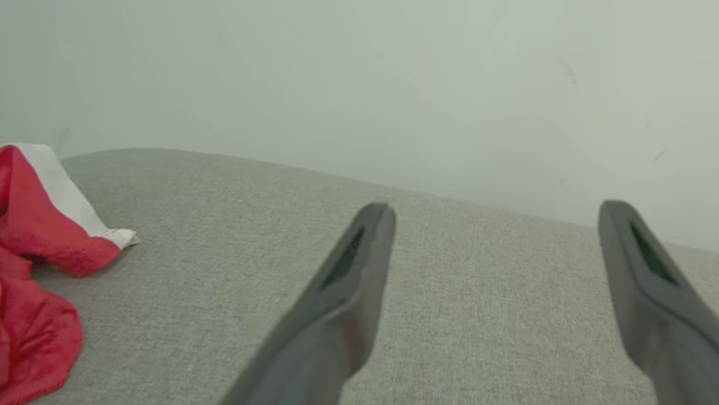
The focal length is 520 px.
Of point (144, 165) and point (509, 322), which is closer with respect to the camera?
point (509, 322)

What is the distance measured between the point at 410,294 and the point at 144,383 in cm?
13.3

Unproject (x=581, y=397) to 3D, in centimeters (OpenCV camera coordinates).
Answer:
(10.8, 9.7, 25.1)

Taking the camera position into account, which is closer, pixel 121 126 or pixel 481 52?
pixel 481 52

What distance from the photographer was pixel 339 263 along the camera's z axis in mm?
92

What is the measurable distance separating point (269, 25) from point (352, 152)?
0.619 feet

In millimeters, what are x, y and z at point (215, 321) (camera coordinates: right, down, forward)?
(-68, 57, 284)

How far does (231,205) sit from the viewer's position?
0.39 m

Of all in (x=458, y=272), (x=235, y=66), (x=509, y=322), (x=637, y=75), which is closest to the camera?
(x=509, y=322)

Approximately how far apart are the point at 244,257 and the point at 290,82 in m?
0.39

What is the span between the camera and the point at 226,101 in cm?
70.4

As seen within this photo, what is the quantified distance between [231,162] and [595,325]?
32.1cm

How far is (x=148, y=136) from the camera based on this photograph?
737 millimetres

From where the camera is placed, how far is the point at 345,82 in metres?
0.66

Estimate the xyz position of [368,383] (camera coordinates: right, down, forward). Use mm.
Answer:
(5, 82, 253)

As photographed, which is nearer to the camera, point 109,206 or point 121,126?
point 109,206

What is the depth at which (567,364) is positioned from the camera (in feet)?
0.88

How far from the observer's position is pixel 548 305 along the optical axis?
12.26 inches

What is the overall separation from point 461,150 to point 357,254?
1.998 feet

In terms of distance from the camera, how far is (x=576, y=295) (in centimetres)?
32.3

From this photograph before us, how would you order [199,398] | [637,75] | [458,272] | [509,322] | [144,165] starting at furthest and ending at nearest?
1. [637,75]
2. [144,165]
3. [458,272]
4. [509,322]
5. [199,398]

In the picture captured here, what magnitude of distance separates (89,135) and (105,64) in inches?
4.18

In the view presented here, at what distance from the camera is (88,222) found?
32.0 cm
